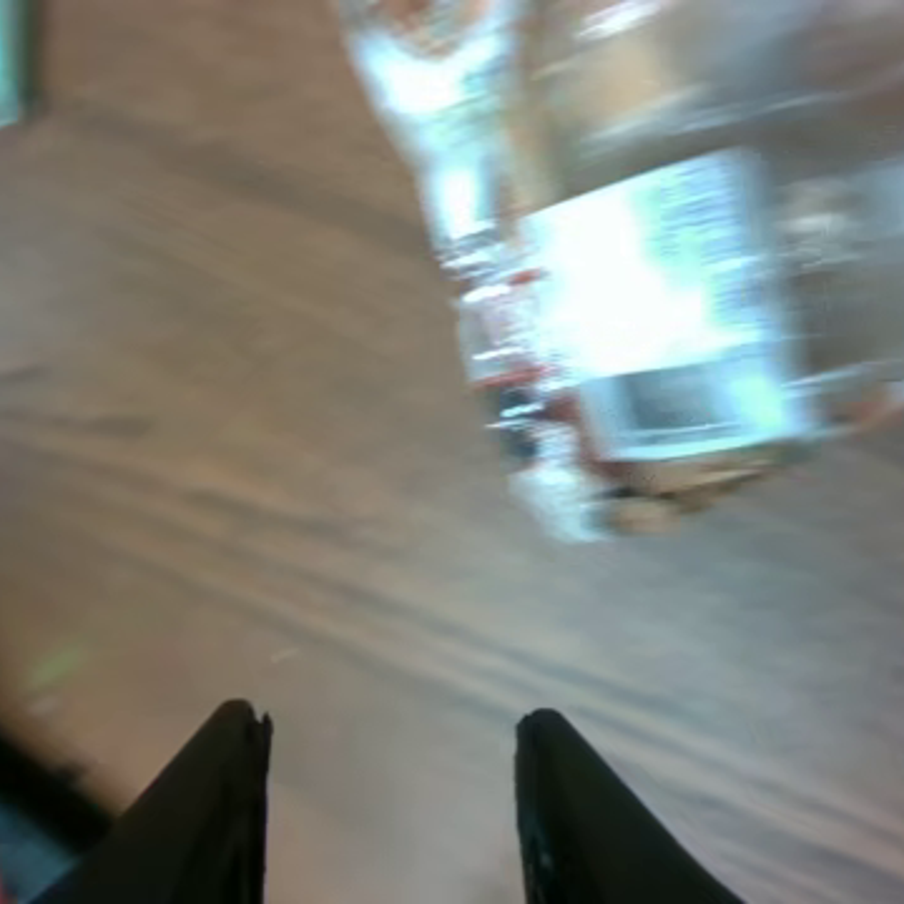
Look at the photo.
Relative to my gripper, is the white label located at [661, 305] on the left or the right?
right
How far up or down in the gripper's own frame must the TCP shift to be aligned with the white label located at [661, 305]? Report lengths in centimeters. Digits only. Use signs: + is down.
-3.7
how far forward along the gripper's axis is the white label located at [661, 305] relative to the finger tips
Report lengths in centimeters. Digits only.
6.1
